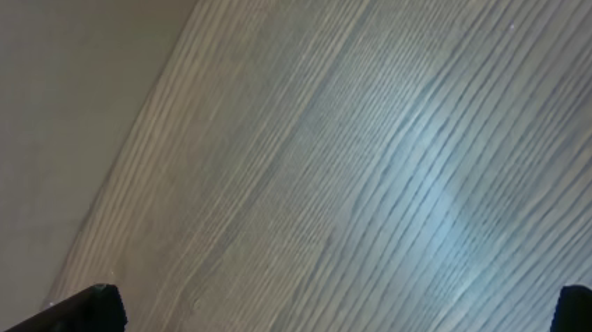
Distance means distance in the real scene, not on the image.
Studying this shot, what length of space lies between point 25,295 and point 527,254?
0.541 m

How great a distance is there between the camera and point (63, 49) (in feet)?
1.304

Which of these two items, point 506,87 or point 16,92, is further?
point 16,92

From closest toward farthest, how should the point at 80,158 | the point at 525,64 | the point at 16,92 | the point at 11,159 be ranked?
the point at 525,64 → the point at 16,92 → the point at 11,159 → the point at 80,158

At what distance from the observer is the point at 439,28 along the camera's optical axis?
37.6 centimetres

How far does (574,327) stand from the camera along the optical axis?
84mm

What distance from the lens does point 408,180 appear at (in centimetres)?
39.2

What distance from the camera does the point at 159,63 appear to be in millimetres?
494

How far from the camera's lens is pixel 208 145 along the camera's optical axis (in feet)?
1.568

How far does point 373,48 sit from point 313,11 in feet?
0.231

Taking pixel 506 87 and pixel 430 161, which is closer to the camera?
pixel 506 87

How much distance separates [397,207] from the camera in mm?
398

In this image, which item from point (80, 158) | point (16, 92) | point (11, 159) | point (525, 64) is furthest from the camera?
point (80, 158)

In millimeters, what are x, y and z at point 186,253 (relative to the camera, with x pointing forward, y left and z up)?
(495, 115, -92)

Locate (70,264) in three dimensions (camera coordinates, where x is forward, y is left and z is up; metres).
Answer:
(0.566, 0.268, -0.117)

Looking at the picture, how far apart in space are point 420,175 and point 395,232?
5.6 cm

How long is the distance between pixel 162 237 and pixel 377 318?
0.246 metres

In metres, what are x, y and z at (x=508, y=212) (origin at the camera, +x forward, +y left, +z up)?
(0.358, -0.174, -0.038)

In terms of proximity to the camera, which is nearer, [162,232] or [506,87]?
[506,87]

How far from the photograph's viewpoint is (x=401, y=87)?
15.40 inches

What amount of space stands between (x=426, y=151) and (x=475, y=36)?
0.104 metres

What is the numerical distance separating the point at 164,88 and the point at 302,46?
167 millimetres

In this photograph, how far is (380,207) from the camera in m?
0.404
